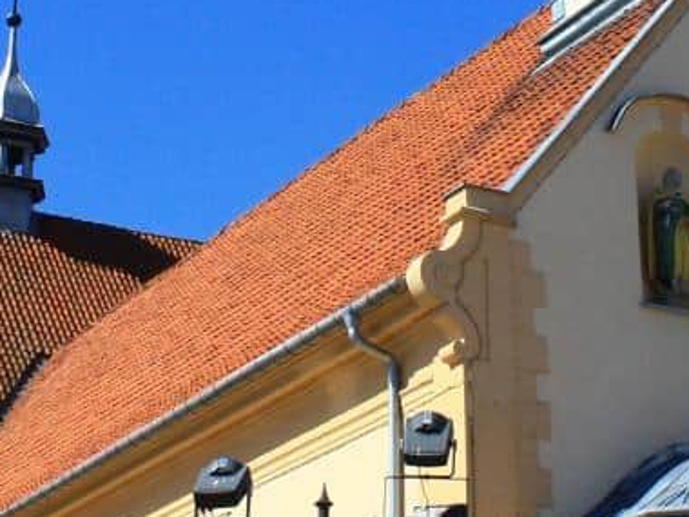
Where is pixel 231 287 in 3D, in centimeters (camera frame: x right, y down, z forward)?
(-122, 31, 2559)

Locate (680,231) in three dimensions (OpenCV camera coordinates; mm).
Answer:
(2686, -216, 18908)

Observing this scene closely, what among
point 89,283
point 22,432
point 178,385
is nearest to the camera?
point 178,385

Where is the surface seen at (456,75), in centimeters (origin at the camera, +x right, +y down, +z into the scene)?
(118, -193, 2501)

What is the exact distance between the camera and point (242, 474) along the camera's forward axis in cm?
1538

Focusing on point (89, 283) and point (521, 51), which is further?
point (89, 283)

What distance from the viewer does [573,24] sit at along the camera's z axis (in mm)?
22399

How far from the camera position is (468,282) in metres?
17.6

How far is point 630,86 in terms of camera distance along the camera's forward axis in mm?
19168

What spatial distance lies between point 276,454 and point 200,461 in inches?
51.8

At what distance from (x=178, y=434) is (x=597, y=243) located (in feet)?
15.3

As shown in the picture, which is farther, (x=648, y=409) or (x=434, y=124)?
(x=434, y=124)

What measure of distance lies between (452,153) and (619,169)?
3.23 meters

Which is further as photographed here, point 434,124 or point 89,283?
point 89,283

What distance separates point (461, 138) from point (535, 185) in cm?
401

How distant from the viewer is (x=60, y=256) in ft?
115

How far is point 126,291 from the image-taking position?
34566 mm

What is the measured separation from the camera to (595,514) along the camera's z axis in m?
17.4

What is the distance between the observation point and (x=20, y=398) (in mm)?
30652

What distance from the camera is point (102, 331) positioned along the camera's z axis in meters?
30.6

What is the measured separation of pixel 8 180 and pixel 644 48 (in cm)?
1813

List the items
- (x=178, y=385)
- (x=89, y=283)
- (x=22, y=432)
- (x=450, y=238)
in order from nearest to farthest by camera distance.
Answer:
(x=450, y=238) < (x=178, y=385) < (x=22, y=432) < (x=89, y=283)

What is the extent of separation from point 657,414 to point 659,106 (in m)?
2.64
